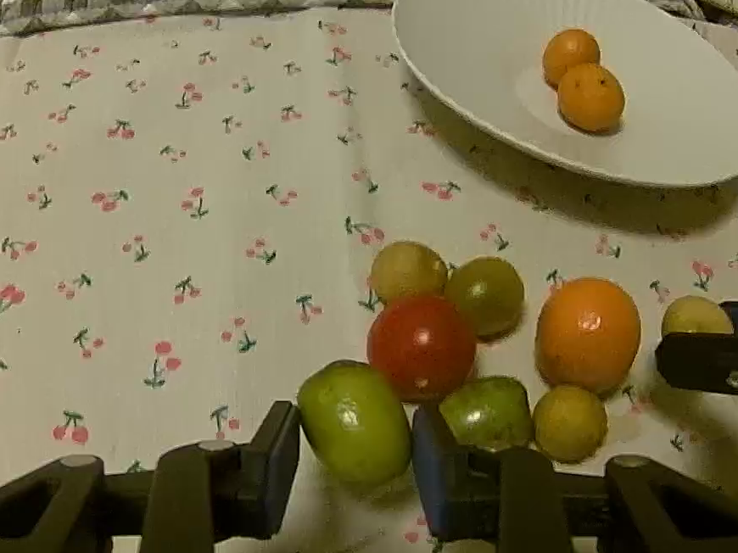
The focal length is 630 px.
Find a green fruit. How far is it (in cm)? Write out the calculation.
Pixel: (355, 432)
Opposite edges: (323, 369), (390, 482)
Span in pixels = √((390 - 323)² + (482 - 369)²) = 131 px
True span ≈ 3.2 cm
Depth = focal length × true span / span in pixels = 630 × 3.2 / 131 = 15.4 cm
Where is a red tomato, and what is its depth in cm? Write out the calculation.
Pixel: (422, 348)
Opposite edges: (388, 304), (459, 387)
Span in pixels = √((459 - 388)² + (387 - 304)²) = 109 px
True span ≈ 3.7 cm
Depth = focal length × true span / span in pixels = 630 × 3.7 / 109 = 21.4 cm
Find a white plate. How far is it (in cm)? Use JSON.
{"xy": [688, 141], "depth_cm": 30.3}
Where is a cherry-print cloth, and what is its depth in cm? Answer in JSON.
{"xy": [25, 207], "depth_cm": 26.2}
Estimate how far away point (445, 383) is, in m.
0.205
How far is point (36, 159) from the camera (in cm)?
28.3
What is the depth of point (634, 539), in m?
0.073
